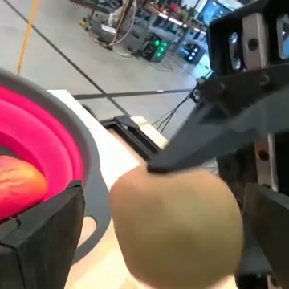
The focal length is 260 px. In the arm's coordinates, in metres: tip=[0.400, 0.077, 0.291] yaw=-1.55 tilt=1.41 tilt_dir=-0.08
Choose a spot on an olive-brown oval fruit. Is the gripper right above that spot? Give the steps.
Olive-brown oval fruit: pixel (174, 229)
Going straight down, the gripper lands at: (163, 192)
Gap right in the picture ≈ -0.004 m
Gap up in the picture ≈ -0.027 m
Picture right, in the arm's axes = (cos(yaw), sin(yaw)) = (cos(-1.55), sin(-1.55)) = (0.021, -1.000)
Picture up, in the arm's axes = (-sin(yaw), cos(yaw)) = (1.000, 0.021)
Move = gap right · picture right + gap up · picture up = -0.004 · (0.021, -1.000) + (-0.027) · (1.000, 0.021) = (-0.027, 0.003) m
Goal = tip + move = (0.400, 0.077) + (-0.027, 0.003) = (0.373, 0.080) m
Length of the move = √((-0.027)² + 0.003²) = 0.027 m
Lined up (within 0.02 m)? 0.027 ≥ 0.02, so no
